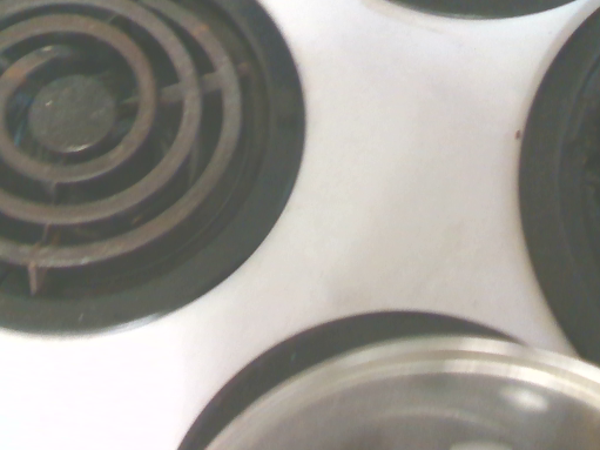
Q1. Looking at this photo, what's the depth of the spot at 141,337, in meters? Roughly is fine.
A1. 0.27 m

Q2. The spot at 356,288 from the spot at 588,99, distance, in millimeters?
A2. 124 mm

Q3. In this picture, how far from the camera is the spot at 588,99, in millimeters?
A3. 293 mm

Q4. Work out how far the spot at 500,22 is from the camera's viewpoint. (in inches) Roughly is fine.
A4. 12 in

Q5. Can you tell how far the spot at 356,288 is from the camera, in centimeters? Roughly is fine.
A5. 28 cm

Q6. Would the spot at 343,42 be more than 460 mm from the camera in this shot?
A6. nope

